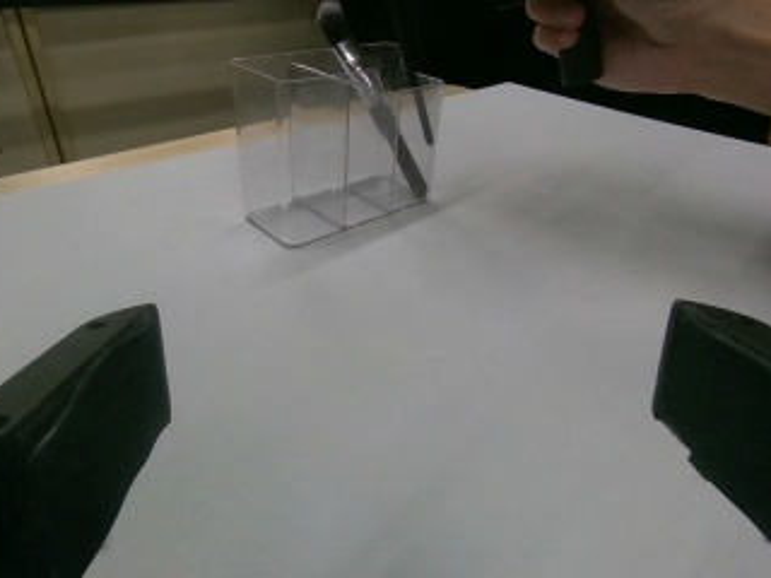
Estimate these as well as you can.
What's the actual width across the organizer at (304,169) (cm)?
Around 13.0 cm
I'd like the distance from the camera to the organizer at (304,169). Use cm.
Around 30.0 cm
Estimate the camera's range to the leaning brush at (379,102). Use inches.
Around 12.2 in
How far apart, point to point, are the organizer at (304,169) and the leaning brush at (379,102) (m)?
Around 0.062 m
